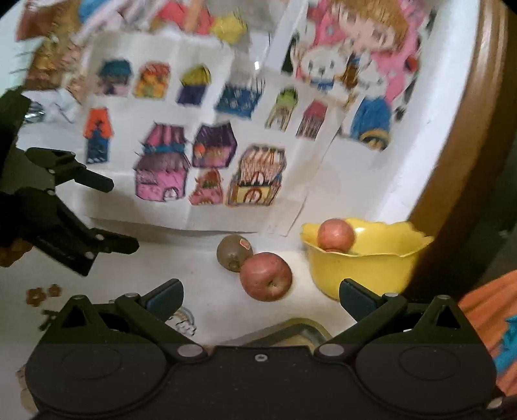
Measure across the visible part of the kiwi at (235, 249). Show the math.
Real size ≈ 5.6 cm
Opposite edges: (222, 266), (245, 238)
Size in pixels = √((245 − 222)² + (266 − 238)²) = 36 px
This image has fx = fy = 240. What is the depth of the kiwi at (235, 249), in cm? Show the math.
Distance = focal length × real size / size in pixels = 240 × 5.6 / 36 = 37.3 cm
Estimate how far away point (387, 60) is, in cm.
29.9
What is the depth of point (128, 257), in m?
0.319
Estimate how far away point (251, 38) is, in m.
0.241
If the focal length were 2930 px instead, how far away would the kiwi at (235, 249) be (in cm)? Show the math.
Distance = focal length × real size / size in pixels = 2930 × 5.6 / 36 = 455.8 cm
